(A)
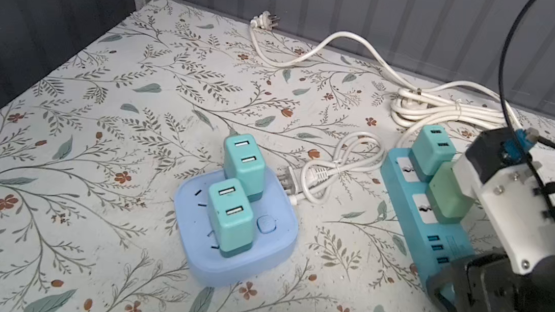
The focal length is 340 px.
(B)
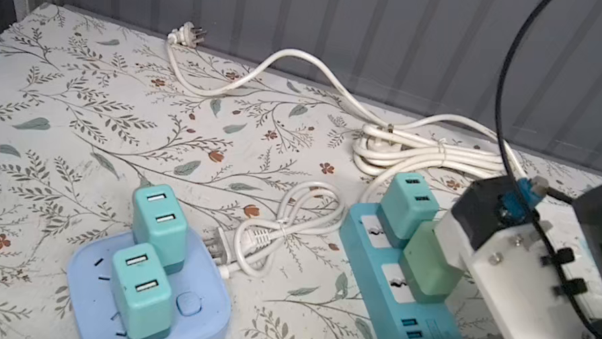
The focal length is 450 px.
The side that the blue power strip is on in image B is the right.
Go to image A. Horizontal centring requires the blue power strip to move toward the left.
